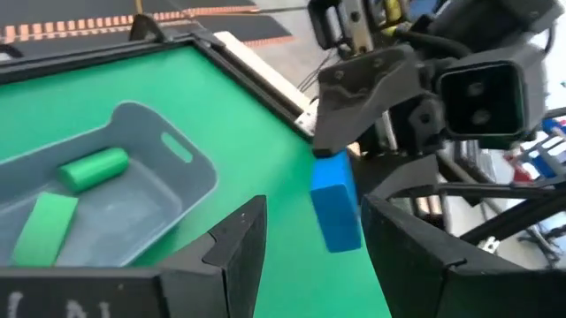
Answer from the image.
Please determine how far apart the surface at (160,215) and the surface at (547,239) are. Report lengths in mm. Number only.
4310
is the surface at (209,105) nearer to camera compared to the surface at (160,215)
no
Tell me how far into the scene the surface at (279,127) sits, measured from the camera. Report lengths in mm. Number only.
609
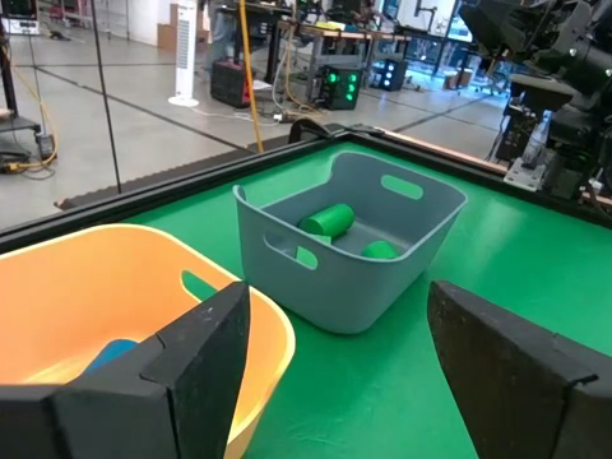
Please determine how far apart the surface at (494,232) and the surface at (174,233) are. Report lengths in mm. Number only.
399
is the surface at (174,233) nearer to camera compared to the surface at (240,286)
no
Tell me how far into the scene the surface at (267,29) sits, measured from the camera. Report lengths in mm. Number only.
4577
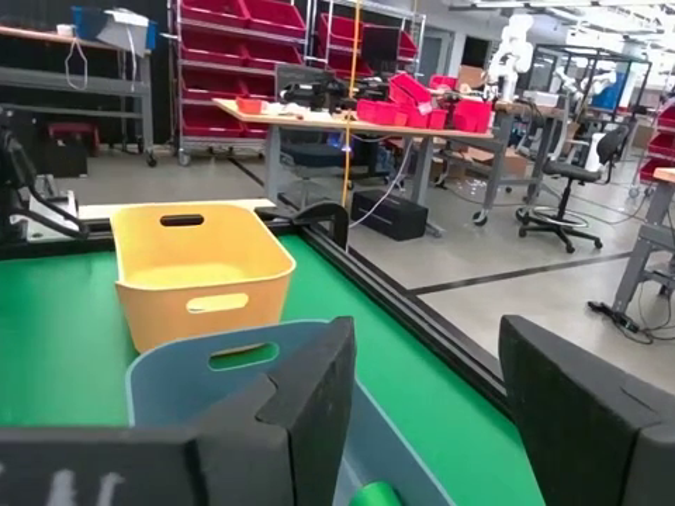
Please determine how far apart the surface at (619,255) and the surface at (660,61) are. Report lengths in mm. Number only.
2349
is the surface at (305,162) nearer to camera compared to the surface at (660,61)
yes
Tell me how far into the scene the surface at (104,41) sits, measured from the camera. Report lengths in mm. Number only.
3235
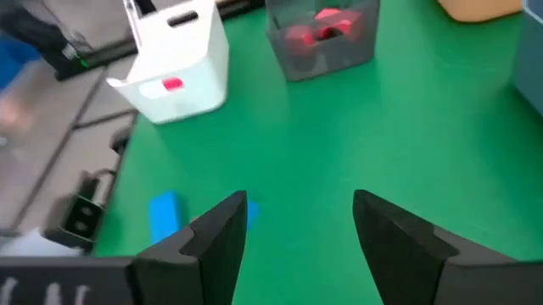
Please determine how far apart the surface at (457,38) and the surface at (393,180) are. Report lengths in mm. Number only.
209
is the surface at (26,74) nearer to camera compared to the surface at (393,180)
no
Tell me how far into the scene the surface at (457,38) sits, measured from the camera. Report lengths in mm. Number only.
317
